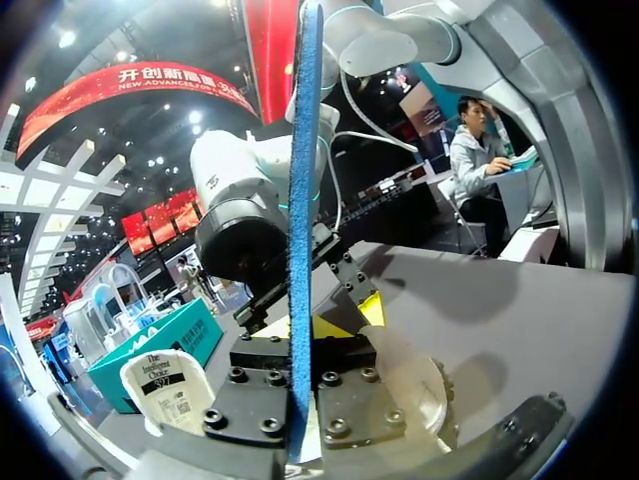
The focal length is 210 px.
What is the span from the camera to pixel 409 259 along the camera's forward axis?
46.1 cm

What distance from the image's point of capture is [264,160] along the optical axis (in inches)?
11.67

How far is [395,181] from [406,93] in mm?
3049

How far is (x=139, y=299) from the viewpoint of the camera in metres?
4.302

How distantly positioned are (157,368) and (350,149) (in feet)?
8.547

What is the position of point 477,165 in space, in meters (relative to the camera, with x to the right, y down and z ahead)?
(1.031, -0.450, 0.943)

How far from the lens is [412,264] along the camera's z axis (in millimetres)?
427

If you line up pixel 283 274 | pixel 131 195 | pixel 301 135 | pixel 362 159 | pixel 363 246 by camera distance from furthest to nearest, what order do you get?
pixel 131 195 > pixel 362 159 > pixel 363 246 > pixel 283 274 > pixel 301 135

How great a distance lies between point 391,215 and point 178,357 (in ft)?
8.224

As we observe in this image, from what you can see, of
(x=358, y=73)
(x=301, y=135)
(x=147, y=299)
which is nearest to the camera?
(x=301, y=135)

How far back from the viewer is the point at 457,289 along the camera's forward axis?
254mm

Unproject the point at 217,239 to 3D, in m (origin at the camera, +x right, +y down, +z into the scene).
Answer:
(-0.068, 0.001, 0.144)

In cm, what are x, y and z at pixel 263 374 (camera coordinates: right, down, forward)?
(-1.9, 5.4, 7.1)

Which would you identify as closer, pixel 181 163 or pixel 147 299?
pixel 147 299

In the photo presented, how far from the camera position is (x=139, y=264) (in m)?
4.706

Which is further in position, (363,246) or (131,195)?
(131,195)

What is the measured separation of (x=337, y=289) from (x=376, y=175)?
2.202 metres

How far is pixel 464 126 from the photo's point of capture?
0.964m

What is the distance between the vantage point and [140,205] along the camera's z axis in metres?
4.955

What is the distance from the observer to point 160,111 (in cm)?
335.0

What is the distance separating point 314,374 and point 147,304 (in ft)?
20.436

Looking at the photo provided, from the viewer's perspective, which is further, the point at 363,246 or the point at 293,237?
the point at 363,246

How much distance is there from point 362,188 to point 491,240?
1619 mm
